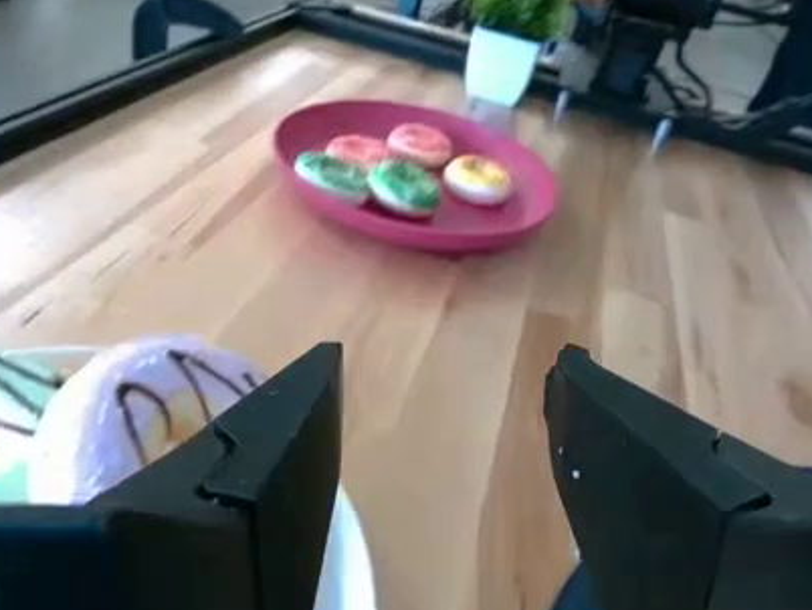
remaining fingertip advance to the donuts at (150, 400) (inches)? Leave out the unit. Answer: 1.2
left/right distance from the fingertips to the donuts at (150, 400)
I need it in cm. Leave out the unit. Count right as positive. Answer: -6.5
